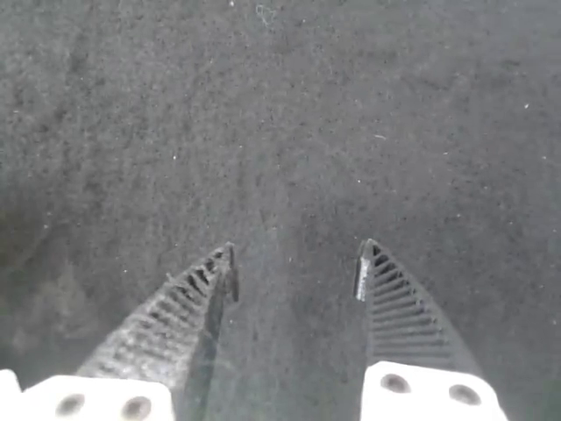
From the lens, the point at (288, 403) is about 0.15 meters away.
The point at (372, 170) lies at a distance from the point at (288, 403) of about 0.09 meters.
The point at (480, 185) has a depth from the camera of 0.15 meters.
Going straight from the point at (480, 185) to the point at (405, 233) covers 0.03 meters.
